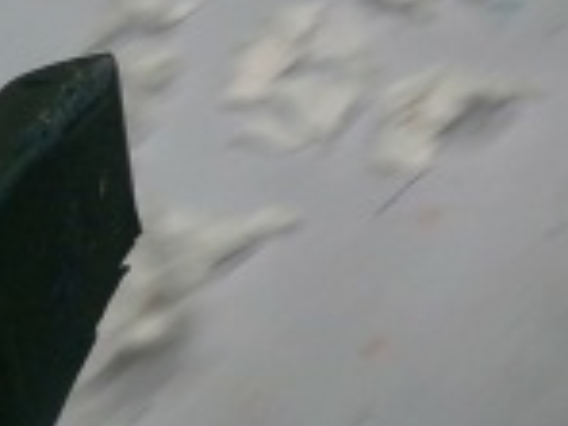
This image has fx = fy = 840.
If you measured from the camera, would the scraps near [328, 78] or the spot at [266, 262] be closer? spot at [266, 262]
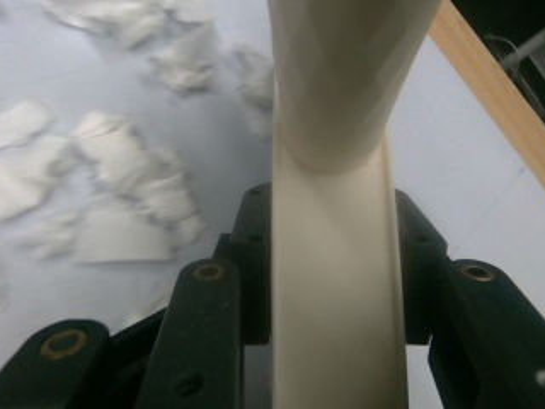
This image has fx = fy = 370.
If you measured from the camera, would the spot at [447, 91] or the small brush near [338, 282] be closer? small brush near [338, 282]
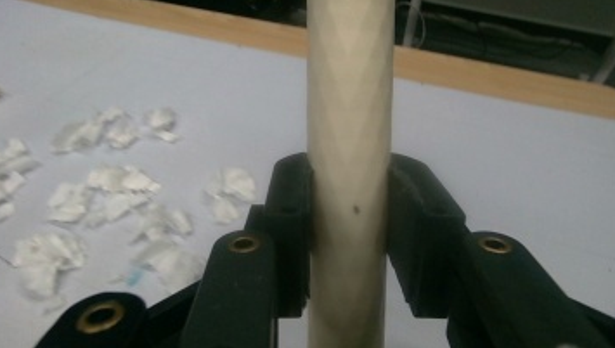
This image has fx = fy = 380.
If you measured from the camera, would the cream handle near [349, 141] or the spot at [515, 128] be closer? cream handle near [349, 141]
